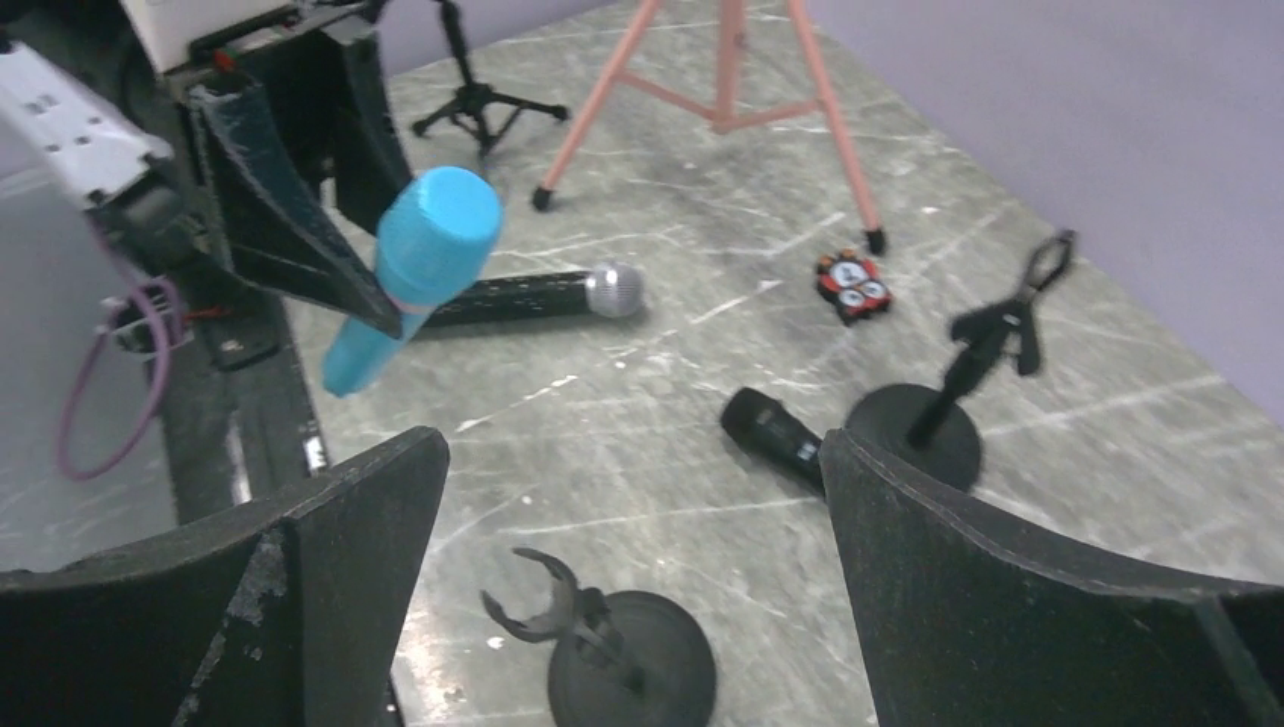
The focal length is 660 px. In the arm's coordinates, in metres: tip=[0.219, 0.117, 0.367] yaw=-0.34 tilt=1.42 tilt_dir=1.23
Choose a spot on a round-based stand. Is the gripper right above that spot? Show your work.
Round-based stand: pixel (880, 420)
Going straight down, the gripper lands at: (662, 658)
Offset right in the image ≈ 0.178 m
Offset up in the image ≈ 0.177 m
Image right, in the arm's axes = (cos(yaw), sin(yaw)) = (cos(-0.34), sin(-0.34)) = (0.943, -0.333)
Image up, in the arm's axes = (-sin(yaw), cos(yaw)) = (0.333, 0.943)
Move = offset right * image right + offset up * image up = 0.178 * (0.943, -0.333) + 0.177 * (0.333, 0.943) = (0.227, 0.108) m
Target = tip + move = (0.219, 0.117) + (0.227, 0.108) = (0.446, 0.225) m
Length of the move = sqrt(0.227^2 + 0.108^2) = 0.251 m
Lined up (within 0.02 m)? 0.251 >= 0.02, so no
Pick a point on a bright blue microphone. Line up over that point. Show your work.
Bright blue microphone: pixel (442, 220)
Going straight down, the gripper lands at: (662, 658)
Offset right in the image ≈ -0.076 m
Offset up in the image ≈ 0.117 m
Image right, in the arm's axes = (cos(yaw), sin(yaw)) = (cos(-0.34), sin(-0.34)) = (0.943, -0.333)
Image up, in the arm's axes = (-sin(yaw), cos(yaw)) = (0.333, 0.943)
Move = offset right * image right + offset up * image up = -0.076 * (0.943, -0.333) + 0.117 * (0.333, 0.943) = (-0.033, 0.136) m
Target = tip + move = (0.219, 0.117) + (-0.033, 0.136) = (0.186, 0.253) m
Length of the move = sqrt((-0.033)^2 + 0.136^2) = 0.140 m
Lined up already (within 0.02 m)? 0.140 >= 0.02, so no
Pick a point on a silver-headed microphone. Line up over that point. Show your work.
Silver-headed microphone: pixel (600, 291)
Going straight down, the gripper lands at: (662, 658)
Offset right in the image ≈ -0.050 m
Offset up in the image ≈ 0.292 m
Image right, in the arm's axes = (cos(yaw), sin(yaw)) = (cos(-0.34), sin(-0.34)) = (0.943, -0.333)
Image up, in the arm's axes = (-sin(yaw), cos(yaw)) = (0.333, 0.943)
Move = offset right * image right + offset up * image up = -0.050 * (0.943, -0.333) + 0.292 * (0.333, 0.943) = (0.050, 0.292) m
Target = tip + move = (0.219, 0.117) + (0.050, 0.292) = (0.269, 0.409) m
Length of the move = sqrt(0.050^2 + 0.292^2) = 0.296 m
Lined up already (within 0.02 m)? 0.296 >= 0.02, so no
